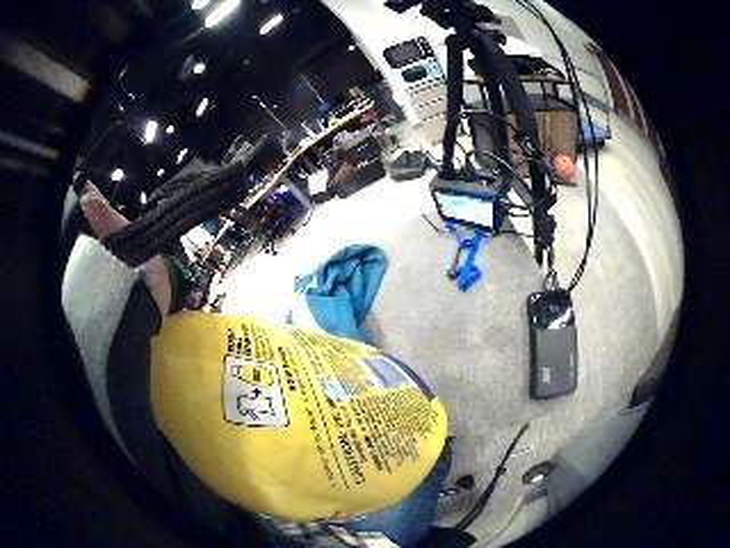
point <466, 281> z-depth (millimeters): 260
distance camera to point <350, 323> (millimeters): 306
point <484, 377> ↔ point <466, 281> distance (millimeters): 150
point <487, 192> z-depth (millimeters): 229
